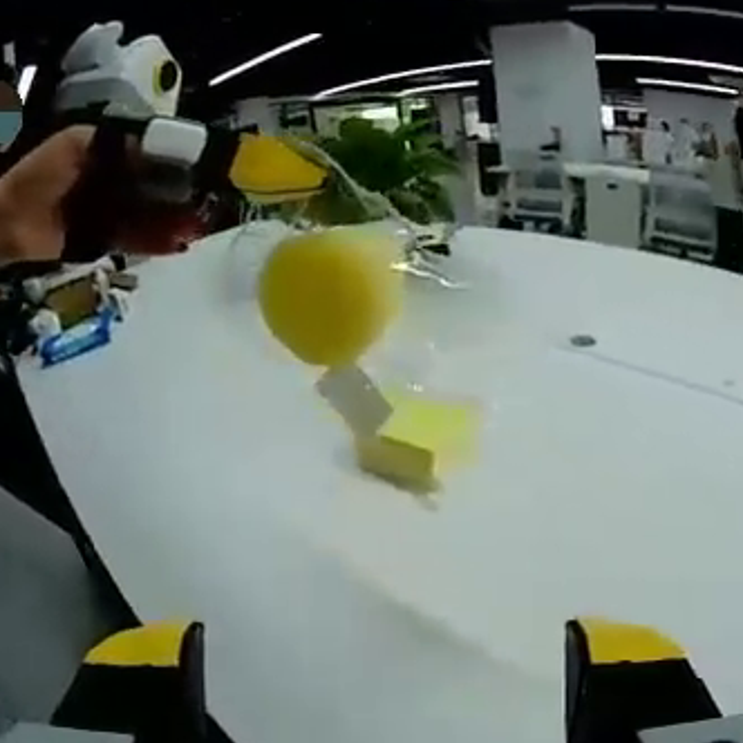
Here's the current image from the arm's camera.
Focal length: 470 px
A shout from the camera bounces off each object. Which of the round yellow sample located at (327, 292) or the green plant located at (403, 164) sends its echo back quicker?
the round yellow sample

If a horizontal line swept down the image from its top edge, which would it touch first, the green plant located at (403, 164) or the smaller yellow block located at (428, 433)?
the green plant

